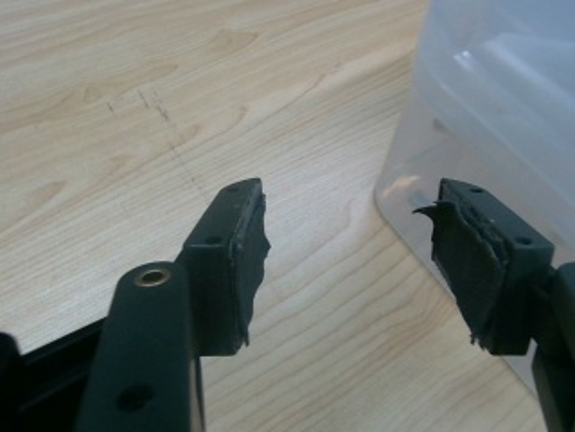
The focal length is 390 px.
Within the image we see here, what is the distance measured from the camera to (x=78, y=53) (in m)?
0.28

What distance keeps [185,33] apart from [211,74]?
4.9 cm

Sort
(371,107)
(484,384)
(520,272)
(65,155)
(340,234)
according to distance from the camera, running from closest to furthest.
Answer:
(520,272)
(484,384)
(340,234)
(65,155)
(371,107)

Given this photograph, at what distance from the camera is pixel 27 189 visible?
0.745ft

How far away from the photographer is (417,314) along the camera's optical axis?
7.69 inches

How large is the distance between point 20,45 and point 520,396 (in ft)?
1.23

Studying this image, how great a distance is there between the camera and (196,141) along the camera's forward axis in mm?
247

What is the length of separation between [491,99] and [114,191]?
0.20 meters

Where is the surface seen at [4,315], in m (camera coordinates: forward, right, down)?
(0.193, -0.131, 0.046)

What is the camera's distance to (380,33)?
1.016ft

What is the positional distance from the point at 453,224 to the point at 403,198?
109 mm

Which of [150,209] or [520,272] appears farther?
[150,209]

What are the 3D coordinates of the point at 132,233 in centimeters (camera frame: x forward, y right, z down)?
(21.5, -8.2, 0.9)

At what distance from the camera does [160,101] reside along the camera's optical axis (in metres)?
0.26

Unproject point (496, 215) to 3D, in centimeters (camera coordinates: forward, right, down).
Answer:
(8.5, 4.8, 0.0)

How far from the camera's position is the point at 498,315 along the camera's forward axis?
3.06 inches

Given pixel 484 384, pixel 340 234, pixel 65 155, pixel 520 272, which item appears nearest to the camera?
pixel 520 272

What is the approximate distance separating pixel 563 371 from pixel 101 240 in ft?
0.68

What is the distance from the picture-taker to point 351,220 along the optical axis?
222mm

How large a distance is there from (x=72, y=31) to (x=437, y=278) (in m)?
0.30

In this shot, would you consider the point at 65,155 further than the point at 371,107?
No

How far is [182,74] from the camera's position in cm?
27.6

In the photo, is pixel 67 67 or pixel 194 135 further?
pixel 67 67
